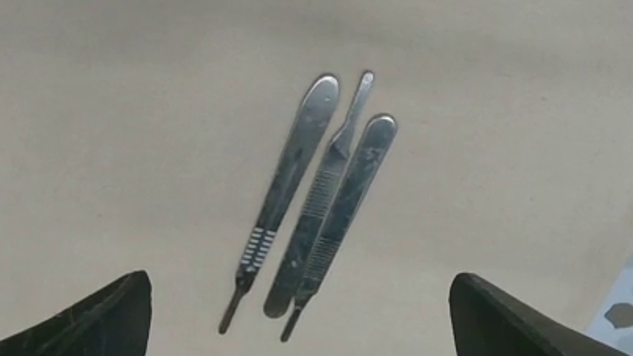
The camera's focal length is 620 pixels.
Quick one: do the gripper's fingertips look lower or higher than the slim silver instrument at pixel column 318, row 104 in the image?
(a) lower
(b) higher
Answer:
a
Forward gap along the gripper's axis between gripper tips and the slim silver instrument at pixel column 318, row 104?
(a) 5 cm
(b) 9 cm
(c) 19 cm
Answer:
b
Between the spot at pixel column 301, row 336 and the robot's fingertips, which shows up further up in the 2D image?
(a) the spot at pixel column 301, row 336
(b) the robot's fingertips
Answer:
b
